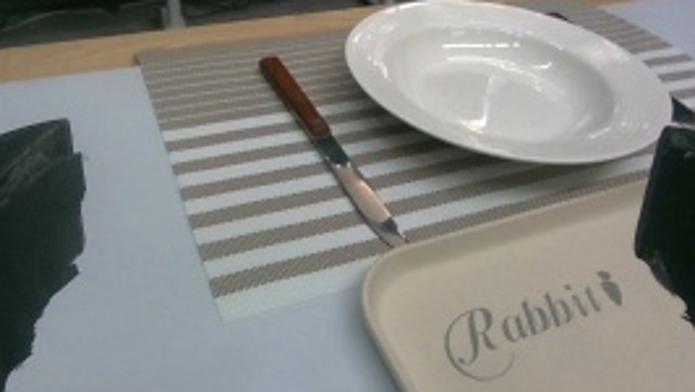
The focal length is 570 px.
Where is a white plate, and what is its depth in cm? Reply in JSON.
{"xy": [508, 77], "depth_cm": 42.9}
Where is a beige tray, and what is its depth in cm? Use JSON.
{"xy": [534, 346], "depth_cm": 24.5}
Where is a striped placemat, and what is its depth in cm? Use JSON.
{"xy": [275, 189], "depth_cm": 32.3}
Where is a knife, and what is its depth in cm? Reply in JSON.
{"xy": [330, 147], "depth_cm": 35.0}
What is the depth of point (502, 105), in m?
0.397
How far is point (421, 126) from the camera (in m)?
0.321
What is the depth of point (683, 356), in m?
0.245
